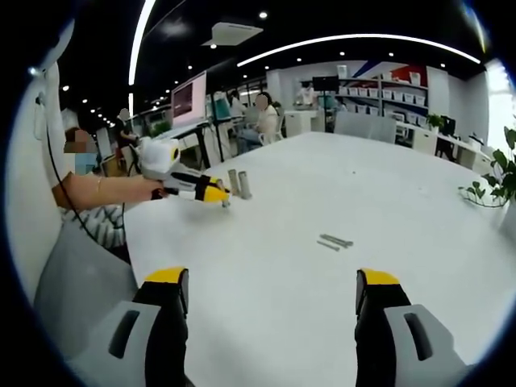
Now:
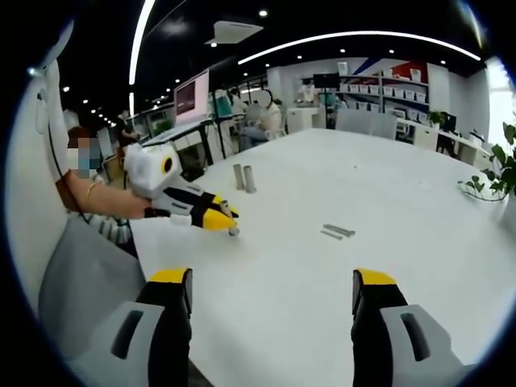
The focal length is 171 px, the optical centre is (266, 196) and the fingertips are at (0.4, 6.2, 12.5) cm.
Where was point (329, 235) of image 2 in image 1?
[326, 246]
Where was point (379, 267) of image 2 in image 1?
[381, 269]
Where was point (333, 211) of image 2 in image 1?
[331, 219]
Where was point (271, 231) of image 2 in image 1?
[266, 240]
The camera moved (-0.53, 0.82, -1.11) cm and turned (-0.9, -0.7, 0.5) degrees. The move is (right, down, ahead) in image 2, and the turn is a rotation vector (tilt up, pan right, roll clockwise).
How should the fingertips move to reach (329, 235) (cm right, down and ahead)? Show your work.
Match in image 1: (326, 246)
Lens distortion: small
Corrected for the turn = (326, 246) rotated by (0.9, 0.7, -0.5) degrees = (329, 243)
Disparity in y = 243 - 235 = 8 px, too small to triangulate
Depth by eye ≈ 26.3 cm
Right of the camera ≈ 10.3 cm
Down from the camera ≈ 6.5 cm
From the fingertips = (right, down, depth) - fingertips = (10.3, 6.5, 26.3) - (0.4, 6.2, 12.5) = (9.9, 0.3, 13.8) cm
Between the fingers? no
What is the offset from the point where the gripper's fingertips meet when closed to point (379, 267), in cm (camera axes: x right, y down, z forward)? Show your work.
Match in image 1: (381, 269)
Lens distortion: too large to triangulate
Depth by eye ≈ 18.9 cm
Right of the camera ≈ 16.0 cm
Down from the camera ≈ 10.0 cm
From the fingertips = (right, down, depth) - fingertips = (16.0, 10.0, 18.9) - (0.4, 6.2, 12.5) = (15.6, 3.8, 6.4) cm
Between the fingers? no
